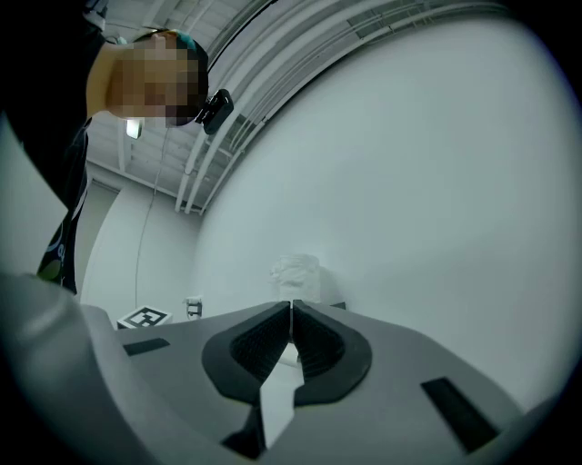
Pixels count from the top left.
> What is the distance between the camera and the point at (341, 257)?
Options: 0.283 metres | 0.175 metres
0.283 metres
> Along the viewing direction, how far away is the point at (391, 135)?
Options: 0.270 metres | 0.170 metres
0.270 metres
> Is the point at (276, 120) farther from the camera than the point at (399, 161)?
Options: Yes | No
Yes
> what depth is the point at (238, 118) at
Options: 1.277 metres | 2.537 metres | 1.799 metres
1.277 metres
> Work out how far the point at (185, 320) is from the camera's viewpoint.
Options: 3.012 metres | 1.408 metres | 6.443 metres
1.408 metres
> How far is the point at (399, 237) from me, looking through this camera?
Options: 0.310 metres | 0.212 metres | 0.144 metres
0.212 metres
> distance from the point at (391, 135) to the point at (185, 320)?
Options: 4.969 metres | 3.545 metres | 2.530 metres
2.530 metres
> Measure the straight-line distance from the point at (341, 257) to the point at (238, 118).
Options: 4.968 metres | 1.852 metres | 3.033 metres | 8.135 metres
1.852 metres
